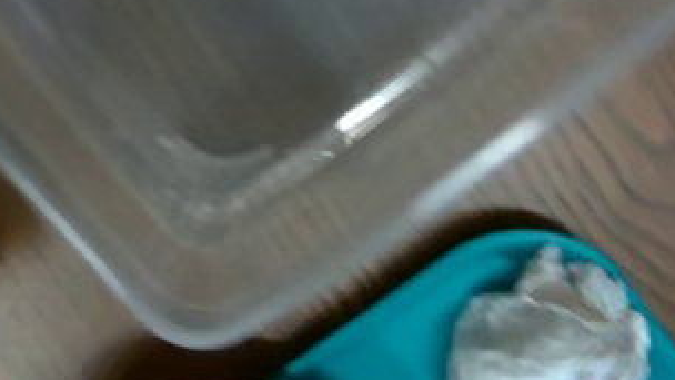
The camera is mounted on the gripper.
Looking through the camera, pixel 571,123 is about 0.299 m away.
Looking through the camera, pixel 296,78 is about 0.282 m away.
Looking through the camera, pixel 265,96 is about 0.282 m away.
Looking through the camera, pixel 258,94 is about 0.282 m away.
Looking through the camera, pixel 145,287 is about 0.193 m away.
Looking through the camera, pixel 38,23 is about 0.265 m away.
